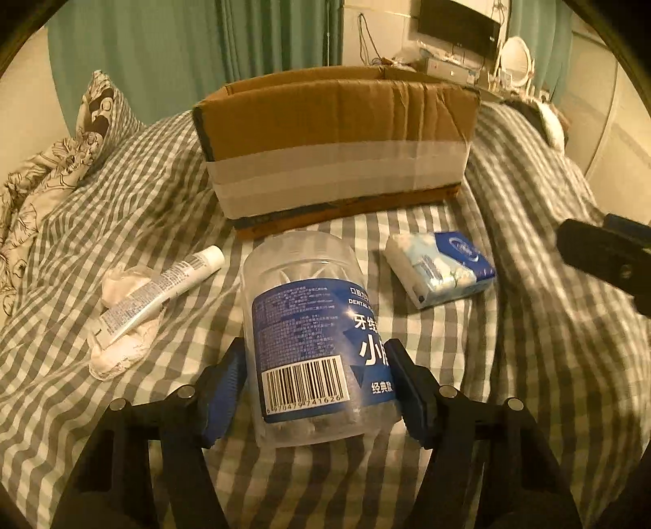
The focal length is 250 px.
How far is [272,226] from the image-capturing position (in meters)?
0.193

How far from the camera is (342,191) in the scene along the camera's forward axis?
17.8cm

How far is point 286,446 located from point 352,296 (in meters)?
0.062

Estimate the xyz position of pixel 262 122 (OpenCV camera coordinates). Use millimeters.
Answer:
(-32, -93, 126)

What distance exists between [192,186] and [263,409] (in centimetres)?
28.6

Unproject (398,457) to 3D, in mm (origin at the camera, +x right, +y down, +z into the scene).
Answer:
(45, 96, 104)

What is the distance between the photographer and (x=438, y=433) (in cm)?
5.9

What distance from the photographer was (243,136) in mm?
130

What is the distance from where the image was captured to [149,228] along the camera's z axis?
0.222 meters

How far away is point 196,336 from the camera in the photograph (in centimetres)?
13.4

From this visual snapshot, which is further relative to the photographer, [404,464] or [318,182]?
[318,182]

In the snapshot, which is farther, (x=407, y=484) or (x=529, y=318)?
(x=529, y=318)

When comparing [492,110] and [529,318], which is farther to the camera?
[492,110]

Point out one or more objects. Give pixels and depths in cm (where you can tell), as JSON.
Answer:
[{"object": "open cardboard box", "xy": [337, 142], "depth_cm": 14.5}, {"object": "toothpaste tube", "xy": [162, 293], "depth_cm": 14.1}, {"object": "checked bedcover", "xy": [529, 366]}, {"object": "clear floss jar", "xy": [301, 309]}, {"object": "crumpled tissue", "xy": [121, 354], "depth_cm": 11.0}]

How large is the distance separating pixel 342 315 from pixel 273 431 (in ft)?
0.160

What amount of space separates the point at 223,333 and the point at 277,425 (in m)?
0.078

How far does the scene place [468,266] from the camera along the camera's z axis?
0.478 feet

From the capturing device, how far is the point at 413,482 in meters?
0.093
